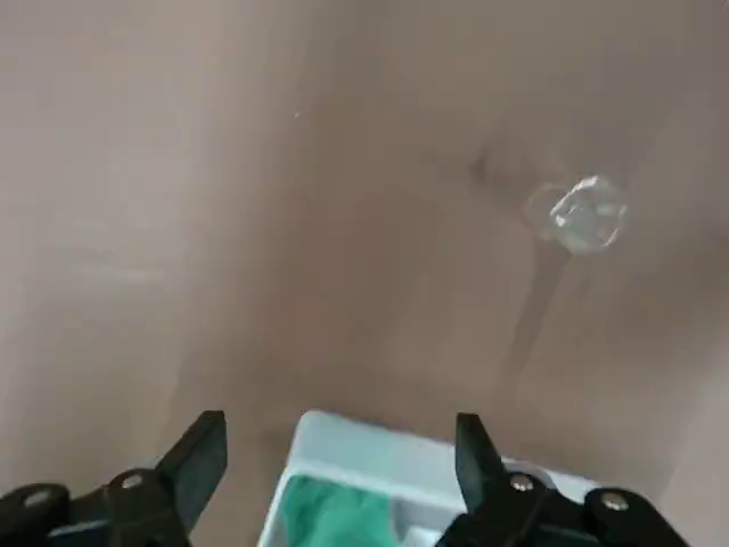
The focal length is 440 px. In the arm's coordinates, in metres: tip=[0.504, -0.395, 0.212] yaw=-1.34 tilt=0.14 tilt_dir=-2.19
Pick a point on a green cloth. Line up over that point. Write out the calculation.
Green cloth: at (325, 513)
Spot straight below the gripper: (335, 281)
Error right in the picture ~ -0.016 m
Error up in the picture ~ -0.207 m
Picture right, in the arm's axes = (cos(yaw), sin(yaw)) = (cos(-1.34), sin(-1.34)) = (0.229, -0.973)
Picture up, in the arm's axes = (-sin(yaw), cos(yaw)) = (0.973, 0.229)
Move = error right * picture right + error up * picture up = -0.016 * (0.229, -0.973) + (-0.207) * (0.973, 0.229) = (-0.205, -0.032) m
New position = tip + move = (0.504, -0.395) + (-0.205, -0.032) = (0.299, -0.427) m
Distance to move = sqrt((-0.205)**2 + (-0.032)**2) = 0.207 m
Lined up before moving (within 0.02 m)? 0.207 >= 0.02, so no
